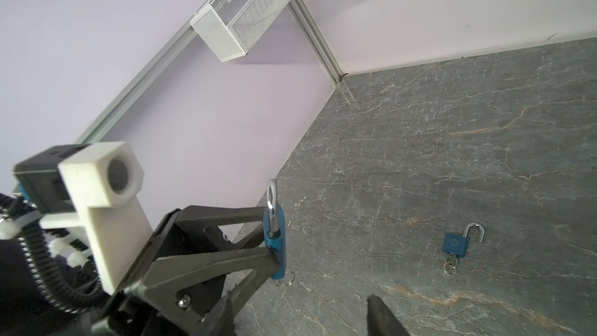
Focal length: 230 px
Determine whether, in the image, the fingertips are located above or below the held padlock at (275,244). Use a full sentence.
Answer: The fingertips appear below the held padlock at (275,244) in the image.
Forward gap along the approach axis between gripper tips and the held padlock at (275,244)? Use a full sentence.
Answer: The forward distance from the fingertips along the approach axis to the held padlock at (275,244) is 5 centimetres.
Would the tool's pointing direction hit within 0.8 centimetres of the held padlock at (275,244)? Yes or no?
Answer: No.
